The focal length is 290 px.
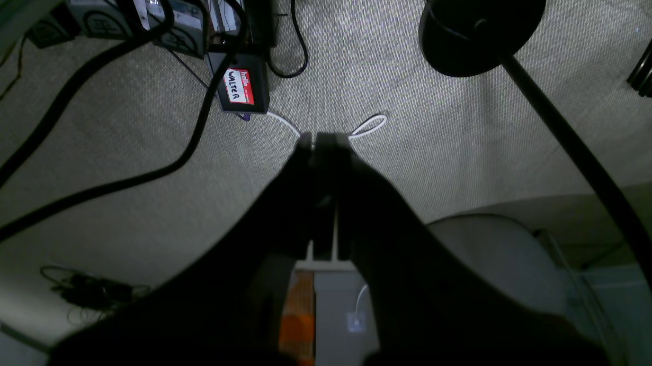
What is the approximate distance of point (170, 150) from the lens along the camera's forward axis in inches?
31.29

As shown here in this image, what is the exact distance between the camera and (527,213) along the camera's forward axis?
1064mm

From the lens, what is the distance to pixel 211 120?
717 mm

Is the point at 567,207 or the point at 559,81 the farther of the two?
the point at 567,207

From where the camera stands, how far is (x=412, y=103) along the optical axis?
2.236 ft

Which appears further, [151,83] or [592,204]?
[592,204]

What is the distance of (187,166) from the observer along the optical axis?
0.840 metres

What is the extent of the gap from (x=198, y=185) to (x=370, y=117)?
56.5cm

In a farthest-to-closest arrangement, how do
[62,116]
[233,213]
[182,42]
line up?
[233,213]
[62,116]
[182,42]

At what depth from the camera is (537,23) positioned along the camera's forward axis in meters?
0.513

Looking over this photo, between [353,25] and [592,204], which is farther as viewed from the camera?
[592,204]

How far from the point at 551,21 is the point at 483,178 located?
0.479 meters

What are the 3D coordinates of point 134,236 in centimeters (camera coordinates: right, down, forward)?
(-74.8, 20.8, 113.8)

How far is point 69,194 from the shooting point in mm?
934

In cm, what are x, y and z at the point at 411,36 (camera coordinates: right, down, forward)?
(16.6, -28.5, 55.8)

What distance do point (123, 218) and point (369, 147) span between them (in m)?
0.908

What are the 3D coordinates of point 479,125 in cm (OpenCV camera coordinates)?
(39.2, -14.8, 73.5)

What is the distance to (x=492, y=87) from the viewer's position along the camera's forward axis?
0.652 metres

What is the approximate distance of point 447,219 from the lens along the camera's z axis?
1083mm

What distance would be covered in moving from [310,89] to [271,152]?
229 millimetres

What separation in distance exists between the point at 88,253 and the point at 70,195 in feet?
1.441

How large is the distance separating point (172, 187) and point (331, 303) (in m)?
0.939

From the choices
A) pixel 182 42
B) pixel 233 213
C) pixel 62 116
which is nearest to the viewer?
pixel 182 42
